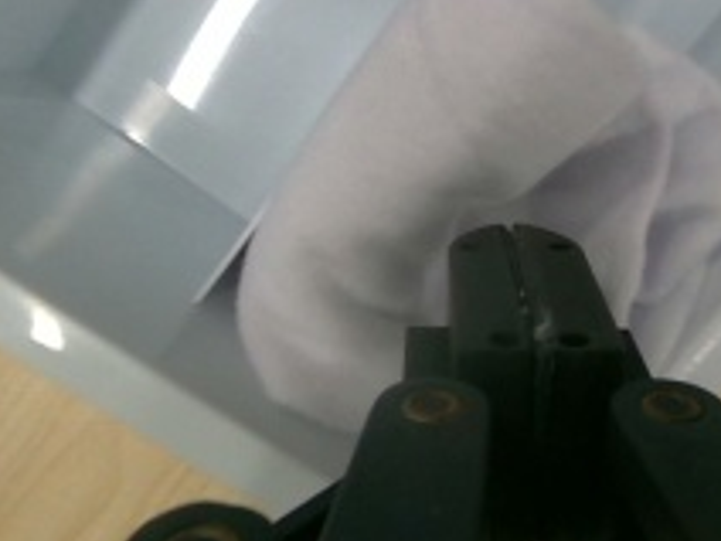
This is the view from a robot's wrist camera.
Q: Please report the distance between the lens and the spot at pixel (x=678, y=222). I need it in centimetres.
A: 9.3 centimetres
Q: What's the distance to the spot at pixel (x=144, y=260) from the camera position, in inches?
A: 5.0 inches
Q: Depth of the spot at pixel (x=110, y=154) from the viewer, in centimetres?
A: 15.6 centimetres
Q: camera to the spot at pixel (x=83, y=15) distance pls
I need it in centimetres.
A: 16.4 centimetres
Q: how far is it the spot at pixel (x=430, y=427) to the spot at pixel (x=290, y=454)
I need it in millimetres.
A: 43 millimetres
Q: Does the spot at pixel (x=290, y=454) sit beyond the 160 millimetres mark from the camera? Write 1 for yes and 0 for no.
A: 0
